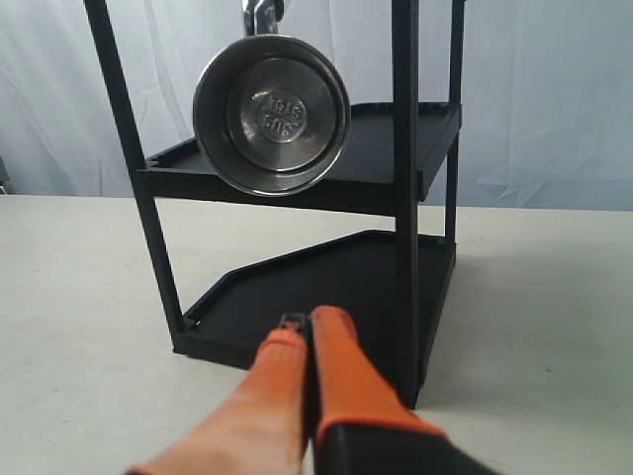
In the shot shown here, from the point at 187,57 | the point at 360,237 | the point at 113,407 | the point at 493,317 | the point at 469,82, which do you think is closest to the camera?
the point at 113,407

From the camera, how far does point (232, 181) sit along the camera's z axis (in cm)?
27.1

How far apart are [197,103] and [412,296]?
179mm

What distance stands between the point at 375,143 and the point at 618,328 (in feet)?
0.864

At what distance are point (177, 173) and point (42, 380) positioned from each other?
9.33 inches

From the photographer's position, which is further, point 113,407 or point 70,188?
point 70,188

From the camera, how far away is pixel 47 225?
2.515ft

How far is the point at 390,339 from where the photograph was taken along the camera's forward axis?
422mm

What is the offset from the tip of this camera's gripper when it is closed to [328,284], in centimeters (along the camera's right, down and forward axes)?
(1.5, 3.8, 39.4)

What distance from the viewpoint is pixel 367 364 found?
9.1cm

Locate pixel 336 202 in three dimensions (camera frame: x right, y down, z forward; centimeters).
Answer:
(1.4, -1.0, 31.0)

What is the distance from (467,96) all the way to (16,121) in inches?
33.18

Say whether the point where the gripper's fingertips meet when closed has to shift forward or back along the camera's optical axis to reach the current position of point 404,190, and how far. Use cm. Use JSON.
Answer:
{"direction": "forward", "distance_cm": 16.7}

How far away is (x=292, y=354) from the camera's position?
0.092 metres

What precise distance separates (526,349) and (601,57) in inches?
17.07

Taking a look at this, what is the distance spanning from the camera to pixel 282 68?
0.272 m

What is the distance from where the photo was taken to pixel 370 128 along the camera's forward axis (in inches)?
17.18

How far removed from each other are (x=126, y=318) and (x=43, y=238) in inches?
11.75

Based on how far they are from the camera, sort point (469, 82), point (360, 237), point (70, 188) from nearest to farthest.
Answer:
1. point (360, 237)
2. point (469, 82)
3. point (70, 188)

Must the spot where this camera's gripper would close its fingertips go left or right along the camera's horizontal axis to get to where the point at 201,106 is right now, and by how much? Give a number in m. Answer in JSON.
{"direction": "left", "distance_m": 0.061}

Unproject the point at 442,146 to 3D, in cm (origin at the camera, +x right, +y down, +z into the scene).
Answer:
(9.9, -5.5, 38.0)

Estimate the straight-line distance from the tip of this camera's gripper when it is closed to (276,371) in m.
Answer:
0.035

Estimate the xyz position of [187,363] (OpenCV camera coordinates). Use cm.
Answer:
(-11.4, 13.0, 43.7)

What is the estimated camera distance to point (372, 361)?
1.314 ft

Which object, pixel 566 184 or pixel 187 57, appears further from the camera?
pixel 187 57

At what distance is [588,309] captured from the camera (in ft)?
1.473

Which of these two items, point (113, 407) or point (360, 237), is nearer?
point (113, 407)
